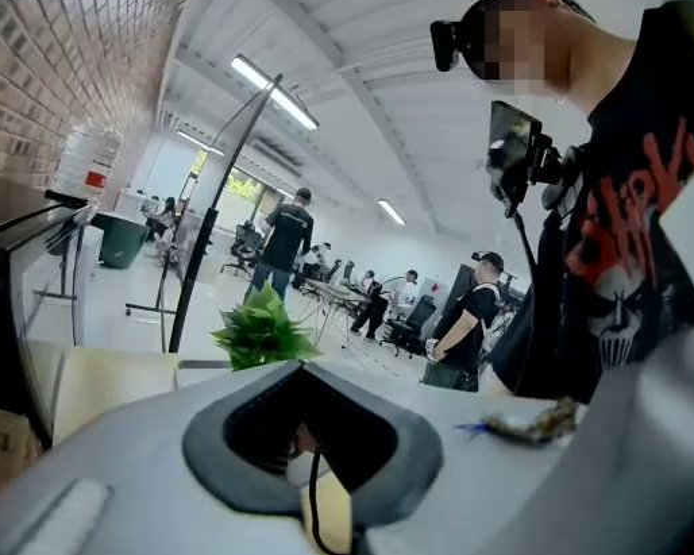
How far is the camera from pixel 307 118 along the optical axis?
180.1cm

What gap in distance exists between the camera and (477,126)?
5.142ft

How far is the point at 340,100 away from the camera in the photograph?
1.893 m

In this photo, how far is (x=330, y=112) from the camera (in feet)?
7.081

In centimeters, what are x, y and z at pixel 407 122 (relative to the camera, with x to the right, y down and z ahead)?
(73.0, -173.9, 192.9)

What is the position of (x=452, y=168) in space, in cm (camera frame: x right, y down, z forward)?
(146.0, -143.4, 240.4)

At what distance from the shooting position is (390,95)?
161.6cm

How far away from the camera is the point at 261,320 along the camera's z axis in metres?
0.304

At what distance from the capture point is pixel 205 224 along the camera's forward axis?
50.6 centimetres

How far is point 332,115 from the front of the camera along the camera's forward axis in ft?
7.228

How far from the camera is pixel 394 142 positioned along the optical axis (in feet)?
7.369
